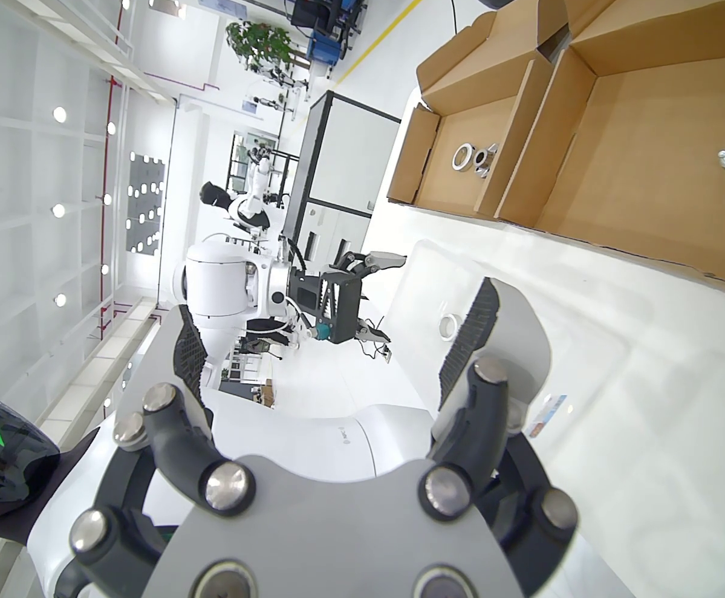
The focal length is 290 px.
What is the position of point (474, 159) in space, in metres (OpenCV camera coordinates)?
(0.191, -0.241, 0.506)

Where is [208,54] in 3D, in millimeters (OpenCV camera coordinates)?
(-2768, -4389, 4687)

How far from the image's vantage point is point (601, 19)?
0.298 metres

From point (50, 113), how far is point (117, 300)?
11.307ft

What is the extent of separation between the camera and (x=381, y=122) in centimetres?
103.8

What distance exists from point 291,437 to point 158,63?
6.989m

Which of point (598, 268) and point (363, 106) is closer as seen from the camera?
point (598, 268)

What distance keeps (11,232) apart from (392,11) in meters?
5.200

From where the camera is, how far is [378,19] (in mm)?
3150

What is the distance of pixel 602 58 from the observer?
312 millimetres

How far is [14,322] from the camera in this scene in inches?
129.18

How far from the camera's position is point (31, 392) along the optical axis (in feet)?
12.031

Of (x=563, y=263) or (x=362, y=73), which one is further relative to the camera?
(x=362, y=73)

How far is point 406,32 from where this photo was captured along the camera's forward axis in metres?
2.532

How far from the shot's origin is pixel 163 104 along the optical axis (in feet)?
15.692

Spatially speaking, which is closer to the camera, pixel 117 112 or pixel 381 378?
pixel 381 378

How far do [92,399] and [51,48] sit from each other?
16.989 feet

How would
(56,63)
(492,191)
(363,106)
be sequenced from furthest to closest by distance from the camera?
(56,63), (363,106), (492,191)

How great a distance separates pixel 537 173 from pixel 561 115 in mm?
73

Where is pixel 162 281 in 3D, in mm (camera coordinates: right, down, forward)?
(-4128, -342, 5537)

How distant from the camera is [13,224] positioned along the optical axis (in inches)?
116.88

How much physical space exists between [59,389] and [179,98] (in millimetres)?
5522

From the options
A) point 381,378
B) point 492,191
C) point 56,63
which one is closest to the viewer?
point 492,191
